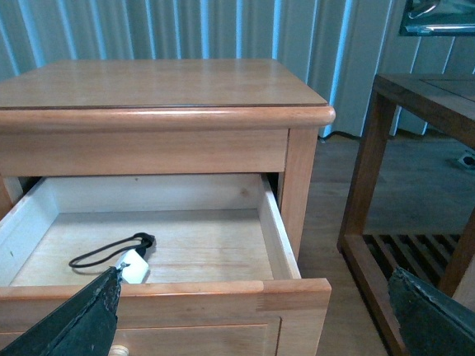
TCP advance needed to reach the charger at pixel (133,266): 24.1 centimetres
required lateral move for the charger at pixel (133,266): Left
